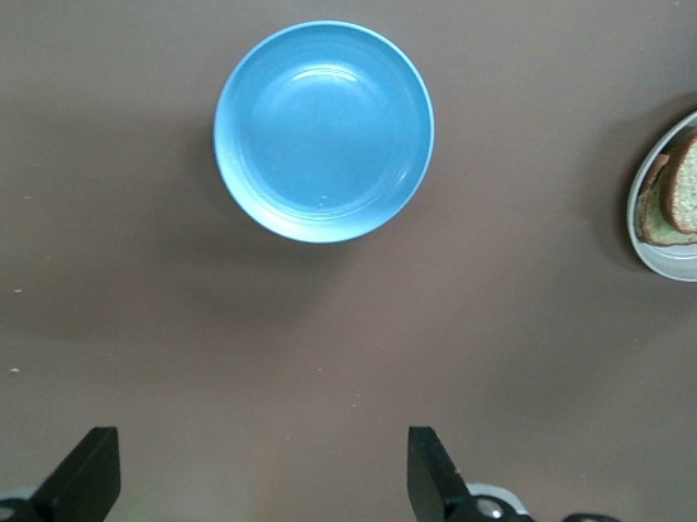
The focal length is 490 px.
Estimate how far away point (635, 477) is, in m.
0.67
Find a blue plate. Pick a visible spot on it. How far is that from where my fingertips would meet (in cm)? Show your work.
Where the fingertips would meet: pixel (265, 437), depth ≈ 16.4 cm
Blue plate: pixel (324, 123), depth ≈ 45.3 cm
Ahead = object depth - fingertip depth = 45.3 - 16.4 = 28.9 cm
Right of the fingertips ≈ 3.6 cm
Down from the fingertips ≈ -18.1 cm
Total distance = √(ahead² + right² + down²) = √(28.9² + 3.6² + (-18.1)²) = 34.3 cm
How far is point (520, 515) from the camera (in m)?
0.10
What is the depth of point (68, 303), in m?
0.51
